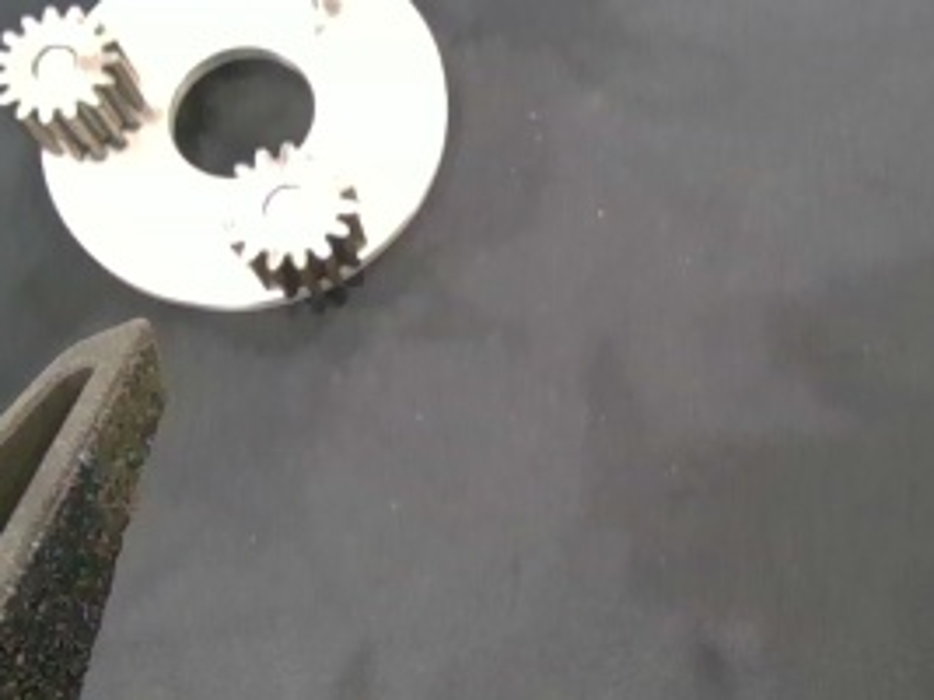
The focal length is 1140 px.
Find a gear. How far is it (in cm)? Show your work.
Location: (68, 85)
Edges: (27, 127), (114, 41)
Span in pixels = √((114 − 27)² + (127 − 41)²) = 122 px
Physical span ≈ 4.0 cm
Distance = focal length × physical span / span in pixels = 1140 × 4.0 / 122 = 37.4 cm
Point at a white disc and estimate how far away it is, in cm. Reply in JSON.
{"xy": [225, 5], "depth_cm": 40.1}
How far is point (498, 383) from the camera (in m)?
0.363
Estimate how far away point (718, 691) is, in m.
0.333
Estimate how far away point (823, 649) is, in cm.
33.5
